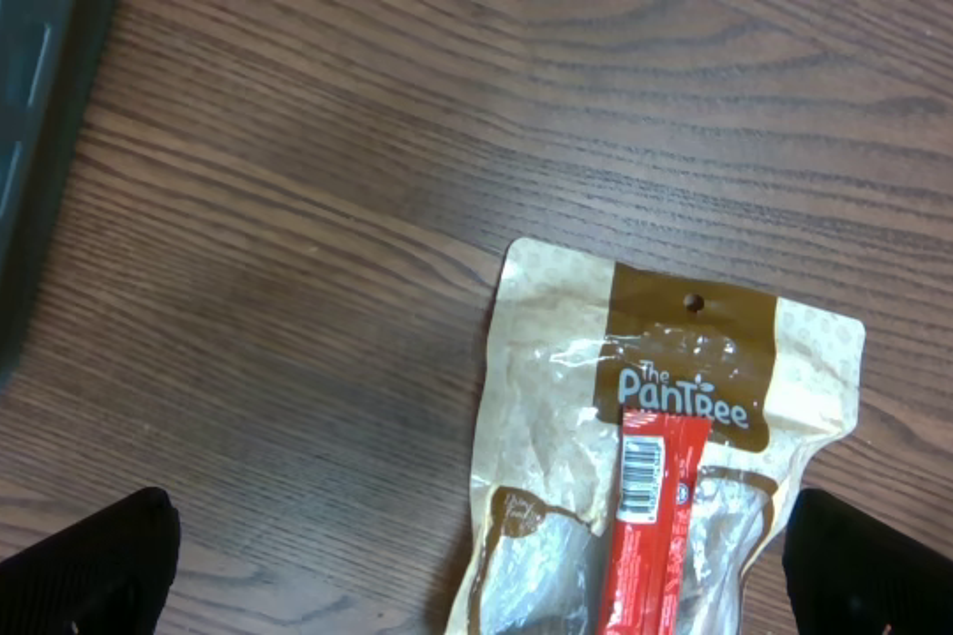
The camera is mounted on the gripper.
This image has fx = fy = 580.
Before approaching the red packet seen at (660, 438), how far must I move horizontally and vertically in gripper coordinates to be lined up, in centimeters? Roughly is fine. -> It's 7 centimeters to the right and 6 centimeters down in the gripper's frame.
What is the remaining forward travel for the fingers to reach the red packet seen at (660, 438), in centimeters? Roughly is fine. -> Approx. 10 centimeters.
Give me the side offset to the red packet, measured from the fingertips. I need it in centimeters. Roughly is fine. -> Looks like 7 centimeters to the right.
